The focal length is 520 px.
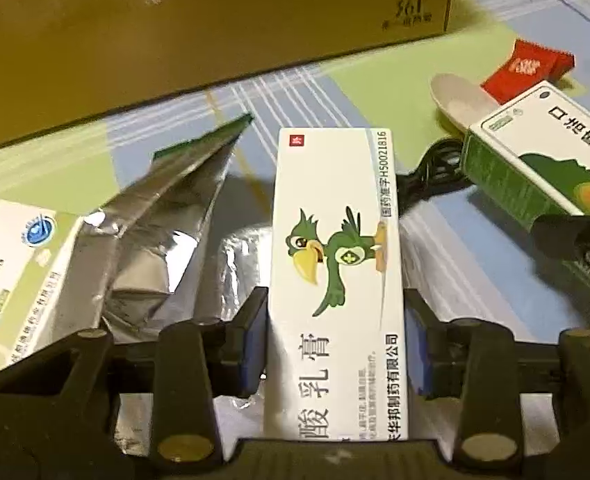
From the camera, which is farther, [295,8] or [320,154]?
[295,8]

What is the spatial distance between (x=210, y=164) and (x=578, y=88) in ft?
0.790

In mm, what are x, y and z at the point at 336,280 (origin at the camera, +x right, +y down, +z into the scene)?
(11, 11, 137)

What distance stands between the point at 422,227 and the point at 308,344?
0.422ft

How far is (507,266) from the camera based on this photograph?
0.224 m

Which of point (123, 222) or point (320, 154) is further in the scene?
point (123, 222)

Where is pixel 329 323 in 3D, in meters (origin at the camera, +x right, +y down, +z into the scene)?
(0.009, 0.021, 0.132)

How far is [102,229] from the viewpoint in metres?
0.175

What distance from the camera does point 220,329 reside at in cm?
10.8

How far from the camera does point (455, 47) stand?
32.0 centimetres

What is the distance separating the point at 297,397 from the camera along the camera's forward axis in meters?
0.126

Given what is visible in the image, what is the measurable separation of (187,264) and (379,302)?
0.087m

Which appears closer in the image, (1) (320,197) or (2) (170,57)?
(1) (320,197)

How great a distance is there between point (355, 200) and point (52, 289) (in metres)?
0.142

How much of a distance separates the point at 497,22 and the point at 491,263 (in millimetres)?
209

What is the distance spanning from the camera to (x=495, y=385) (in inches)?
3.05

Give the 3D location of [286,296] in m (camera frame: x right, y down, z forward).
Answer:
(-0.002, 0.015, 0.136)

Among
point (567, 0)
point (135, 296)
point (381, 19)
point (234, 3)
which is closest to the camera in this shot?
point (135, 296)

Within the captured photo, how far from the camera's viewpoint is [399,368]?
126 mm

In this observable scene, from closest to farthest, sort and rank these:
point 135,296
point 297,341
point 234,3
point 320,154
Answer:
point 297,341 → point 320,154 → point 135,296 → point 234,3

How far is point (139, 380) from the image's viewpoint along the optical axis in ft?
0.317

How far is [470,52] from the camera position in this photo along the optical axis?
315 millimetres

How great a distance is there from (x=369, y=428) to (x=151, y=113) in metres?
0.246
